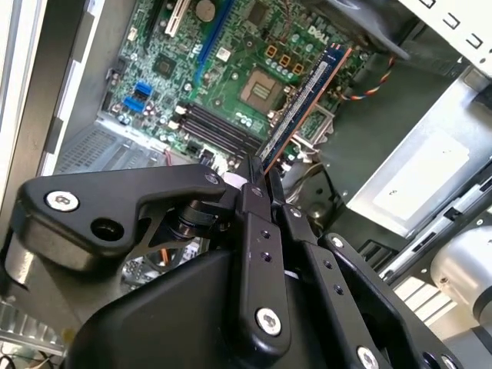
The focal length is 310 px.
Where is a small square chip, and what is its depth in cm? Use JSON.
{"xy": [164, 65], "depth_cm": 34.5}
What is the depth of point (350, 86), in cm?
36.8
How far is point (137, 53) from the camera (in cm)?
33.9
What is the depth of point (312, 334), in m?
0.073
